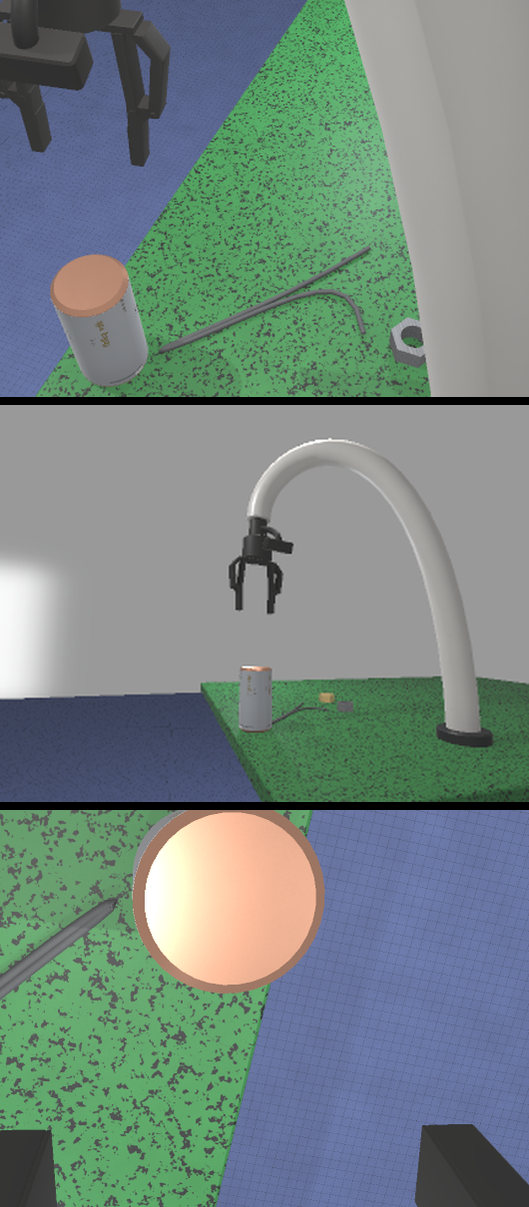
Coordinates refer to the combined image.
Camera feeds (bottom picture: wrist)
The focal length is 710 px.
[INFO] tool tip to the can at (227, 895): 12.3cm
